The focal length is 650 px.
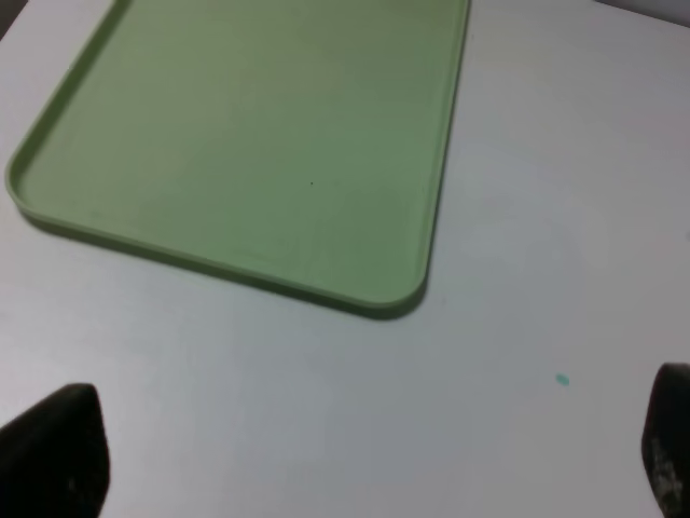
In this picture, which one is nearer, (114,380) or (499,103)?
(114,380)

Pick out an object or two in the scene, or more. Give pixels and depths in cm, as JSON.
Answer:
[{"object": "tray", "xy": [271, 141], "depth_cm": 44.0}]

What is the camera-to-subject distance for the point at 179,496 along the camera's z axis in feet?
1.04

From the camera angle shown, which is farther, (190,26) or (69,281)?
(190,26)

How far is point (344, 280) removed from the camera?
392mm

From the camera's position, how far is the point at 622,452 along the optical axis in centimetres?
36.1

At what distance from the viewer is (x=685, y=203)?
0.47m

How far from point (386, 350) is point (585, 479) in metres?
0.12

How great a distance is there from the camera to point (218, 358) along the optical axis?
357 millimetres

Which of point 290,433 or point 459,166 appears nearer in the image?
point 290,433

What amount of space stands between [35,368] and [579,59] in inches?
17.90

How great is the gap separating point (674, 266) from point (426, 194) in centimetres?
16.9

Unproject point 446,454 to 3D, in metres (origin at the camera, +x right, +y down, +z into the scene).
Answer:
(0.054, 0.105, 0.347)

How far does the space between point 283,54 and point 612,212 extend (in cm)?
26.0

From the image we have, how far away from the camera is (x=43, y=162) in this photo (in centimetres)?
40.7

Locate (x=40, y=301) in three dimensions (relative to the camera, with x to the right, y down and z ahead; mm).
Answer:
(-165, 25, 361)

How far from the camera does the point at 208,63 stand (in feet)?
1.54

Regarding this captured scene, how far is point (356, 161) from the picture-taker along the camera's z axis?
0.44 metres
